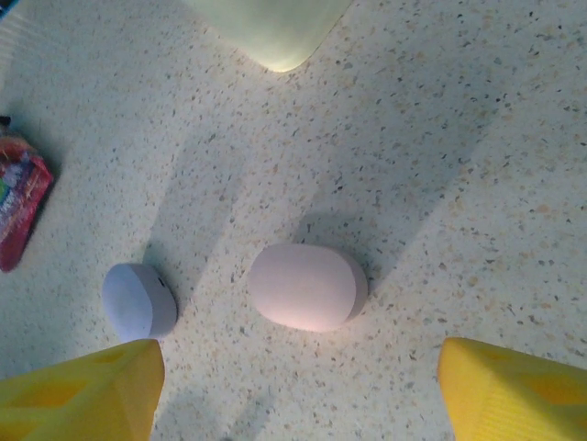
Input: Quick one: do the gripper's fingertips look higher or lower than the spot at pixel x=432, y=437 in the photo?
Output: higher
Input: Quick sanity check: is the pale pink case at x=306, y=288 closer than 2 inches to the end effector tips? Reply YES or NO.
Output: NO
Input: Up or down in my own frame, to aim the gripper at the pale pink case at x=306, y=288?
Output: down
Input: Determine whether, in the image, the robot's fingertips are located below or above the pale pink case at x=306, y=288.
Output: below
